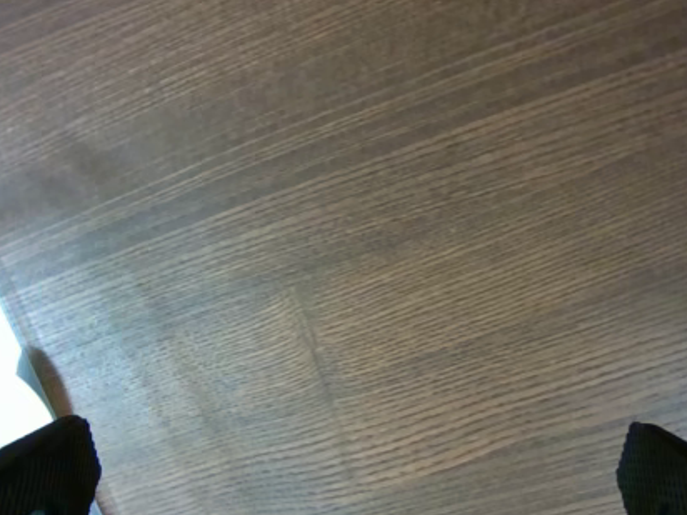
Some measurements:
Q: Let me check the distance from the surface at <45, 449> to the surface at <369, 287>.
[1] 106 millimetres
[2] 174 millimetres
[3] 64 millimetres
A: 2
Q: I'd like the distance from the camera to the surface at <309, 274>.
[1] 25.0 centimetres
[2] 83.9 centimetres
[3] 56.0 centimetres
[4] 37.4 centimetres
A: 1
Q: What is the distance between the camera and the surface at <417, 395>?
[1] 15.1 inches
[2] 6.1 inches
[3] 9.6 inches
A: 3
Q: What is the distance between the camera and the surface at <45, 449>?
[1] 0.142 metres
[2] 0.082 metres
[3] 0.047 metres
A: 2
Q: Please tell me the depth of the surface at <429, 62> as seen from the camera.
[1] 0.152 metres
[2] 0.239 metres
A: 2
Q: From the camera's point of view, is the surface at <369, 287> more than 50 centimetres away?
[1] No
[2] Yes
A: 1
